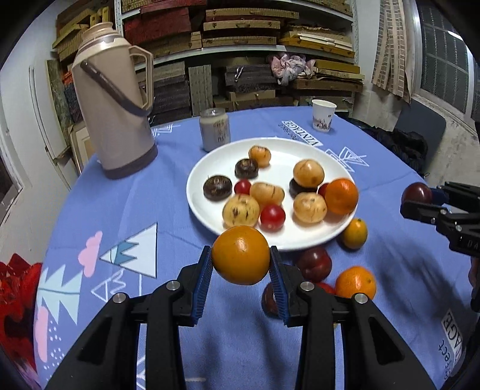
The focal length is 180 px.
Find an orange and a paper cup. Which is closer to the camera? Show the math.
Orange: at (240, 251), depth ≈ 10.3 cm
Paper cup: at (324, 110), depth ≈ 41.9 cm
Comparison: 10.3 < 41.9
Closer to the camera: orange
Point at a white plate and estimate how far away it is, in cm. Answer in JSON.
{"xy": [287, 152], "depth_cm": 35.1}
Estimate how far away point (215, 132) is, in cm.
36.2
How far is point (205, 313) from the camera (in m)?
0.168
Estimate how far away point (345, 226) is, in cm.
19.1
